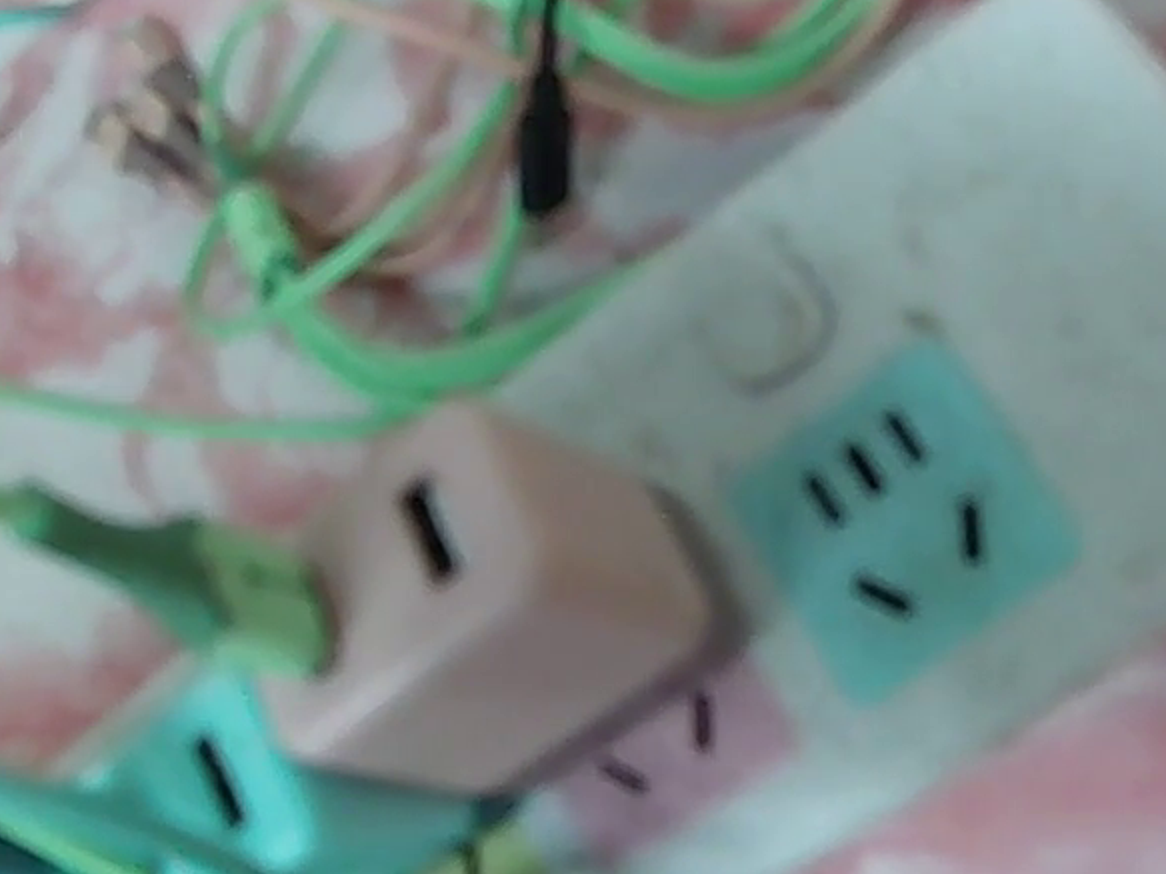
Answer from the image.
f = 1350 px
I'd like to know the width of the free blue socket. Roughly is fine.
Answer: about 4 cm
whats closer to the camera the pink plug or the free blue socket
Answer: the pink plug
